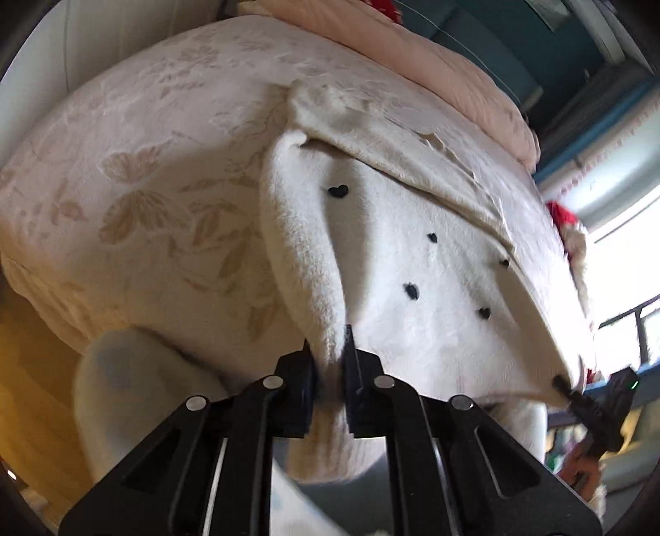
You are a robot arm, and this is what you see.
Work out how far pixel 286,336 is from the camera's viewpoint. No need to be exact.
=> 0.20m or so.
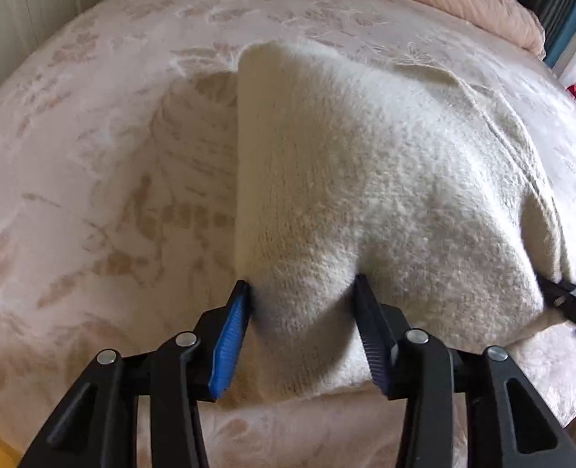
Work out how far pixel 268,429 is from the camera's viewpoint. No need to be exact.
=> 0.11m or so.
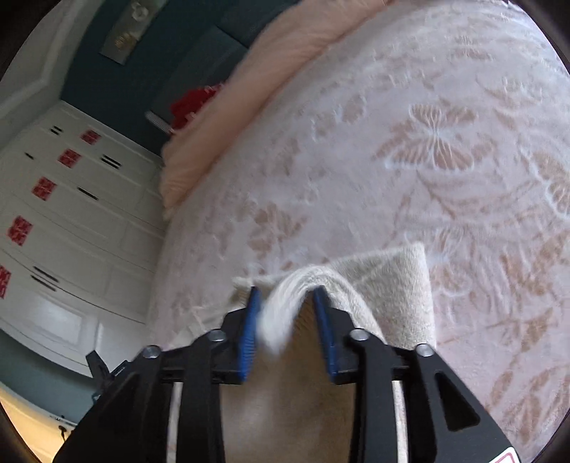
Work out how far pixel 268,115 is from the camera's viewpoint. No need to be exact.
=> 0.65m or so.
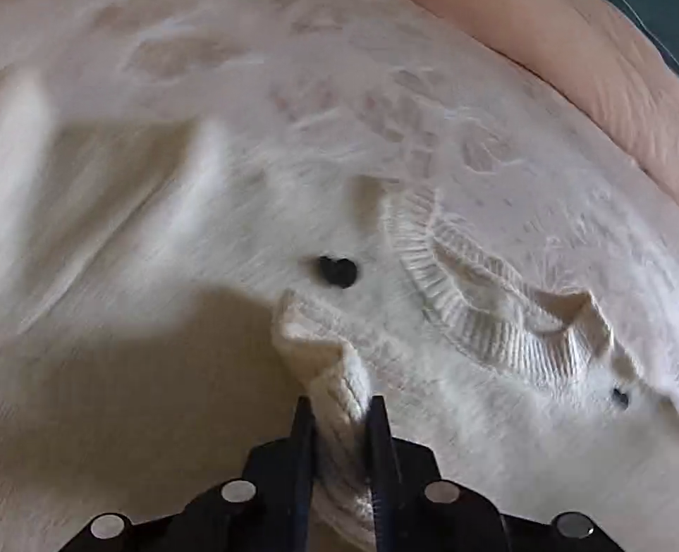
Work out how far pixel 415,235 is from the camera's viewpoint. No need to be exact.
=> 0.23m or so.
